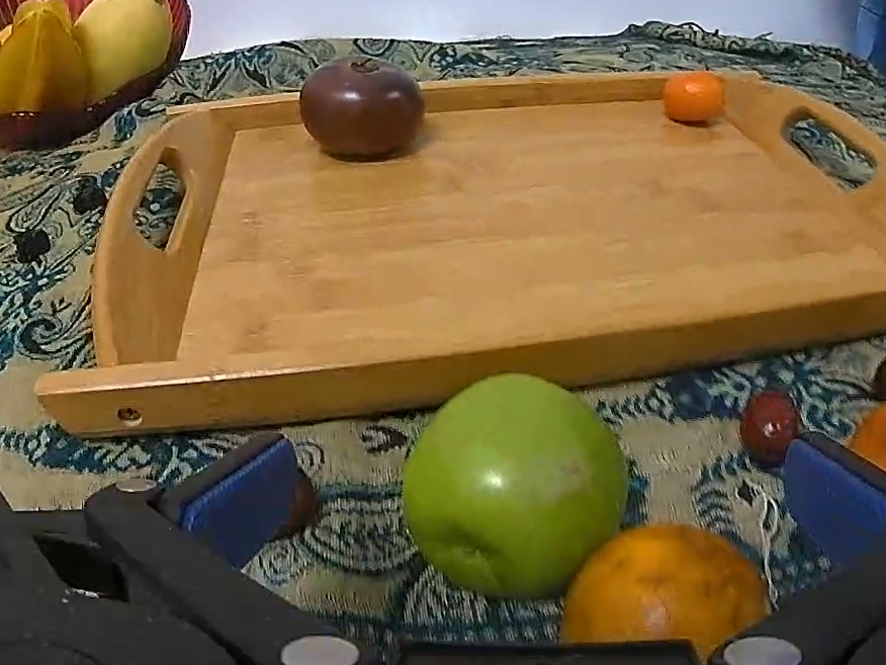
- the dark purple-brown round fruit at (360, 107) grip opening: 0.066 meters
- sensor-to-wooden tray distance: 0.332 meters
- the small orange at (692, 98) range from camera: 0.438 meters
